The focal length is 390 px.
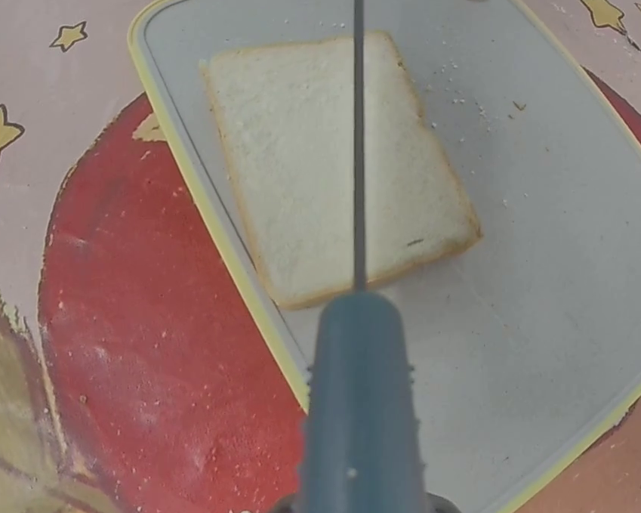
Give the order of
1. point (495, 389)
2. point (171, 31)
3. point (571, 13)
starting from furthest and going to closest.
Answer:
1. point (571, 13)
2. point (171, 31)
3. point (495, 389)

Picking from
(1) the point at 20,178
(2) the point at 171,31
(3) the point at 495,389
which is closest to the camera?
(3) the point at 495,389

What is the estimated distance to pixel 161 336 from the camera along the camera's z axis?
123 mm

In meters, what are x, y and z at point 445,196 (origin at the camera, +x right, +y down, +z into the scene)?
(0.042, -0.021, 0.127)

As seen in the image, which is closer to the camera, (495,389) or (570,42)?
(495,389)

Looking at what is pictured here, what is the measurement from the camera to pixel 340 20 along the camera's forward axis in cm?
16.9

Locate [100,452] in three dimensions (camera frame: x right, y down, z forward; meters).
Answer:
(-0.073, 0.061, 0.110)

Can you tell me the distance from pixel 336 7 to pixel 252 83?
71 millimetres

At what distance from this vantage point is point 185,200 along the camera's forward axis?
139mm

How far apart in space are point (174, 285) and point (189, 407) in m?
0.040

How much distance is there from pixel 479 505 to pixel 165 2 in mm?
251

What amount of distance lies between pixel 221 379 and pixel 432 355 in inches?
2.70

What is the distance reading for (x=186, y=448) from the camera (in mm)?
112

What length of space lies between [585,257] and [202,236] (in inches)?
5.76

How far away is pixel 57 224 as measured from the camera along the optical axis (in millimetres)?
135

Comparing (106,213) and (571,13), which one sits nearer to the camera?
(106,213)

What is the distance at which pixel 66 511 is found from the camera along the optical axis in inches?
4.05

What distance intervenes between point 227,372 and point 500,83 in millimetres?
167

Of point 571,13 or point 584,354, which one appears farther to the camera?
point 571,13

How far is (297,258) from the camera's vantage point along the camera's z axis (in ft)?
0.390

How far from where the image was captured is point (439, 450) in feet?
0.365

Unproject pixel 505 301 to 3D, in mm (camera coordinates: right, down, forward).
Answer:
(65, 15, 128)

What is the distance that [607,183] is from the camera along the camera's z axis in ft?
0.487
